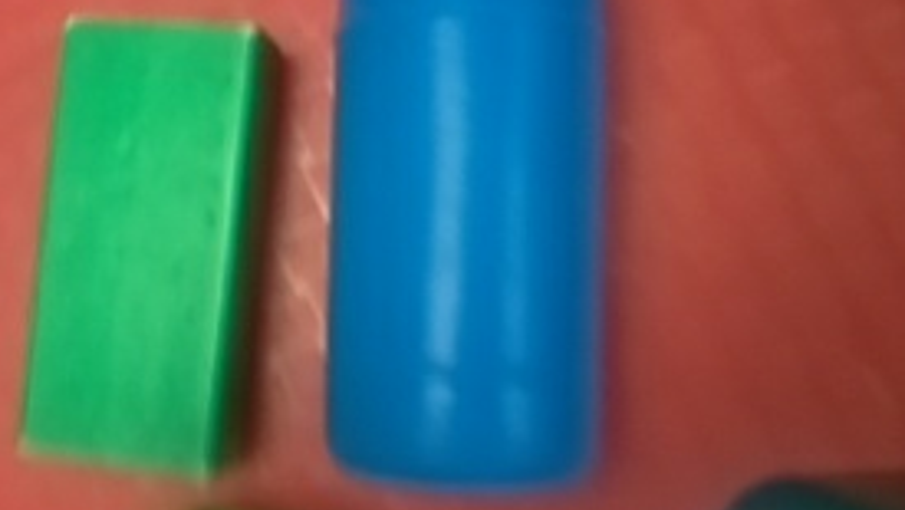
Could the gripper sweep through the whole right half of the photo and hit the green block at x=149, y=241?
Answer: no
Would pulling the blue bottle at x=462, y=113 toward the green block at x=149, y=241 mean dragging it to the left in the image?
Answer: yes
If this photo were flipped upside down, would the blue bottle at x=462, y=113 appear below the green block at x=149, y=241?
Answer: yes
